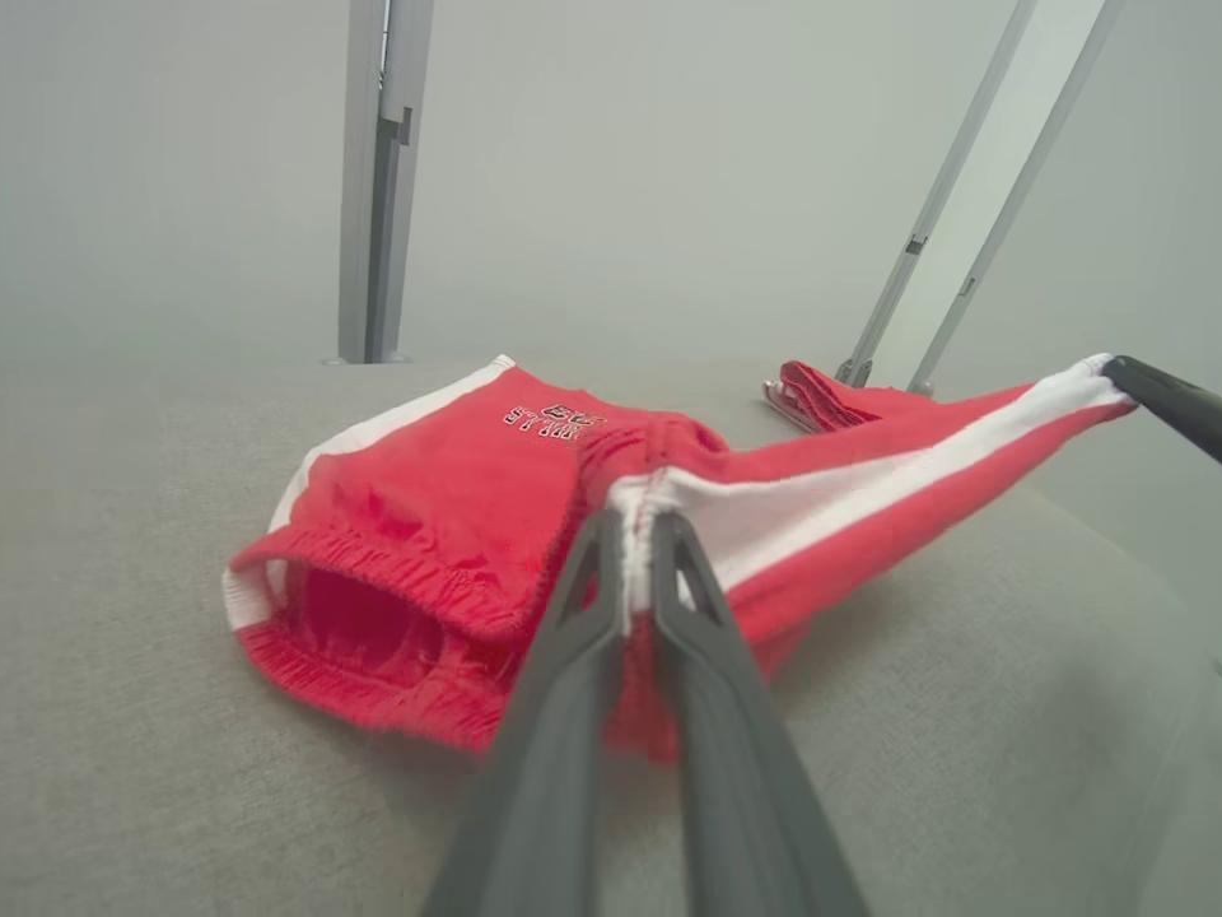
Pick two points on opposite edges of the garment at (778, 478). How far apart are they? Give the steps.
Real span ≈ 35.8 cm
Opposite edges: (231, 621), (1116, 390)
Apparent span = √((1116 − 231)² + (621 − 390)²) = 915 px
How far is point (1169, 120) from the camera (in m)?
0.908
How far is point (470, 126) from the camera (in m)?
0.650
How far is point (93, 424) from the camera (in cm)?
28.7
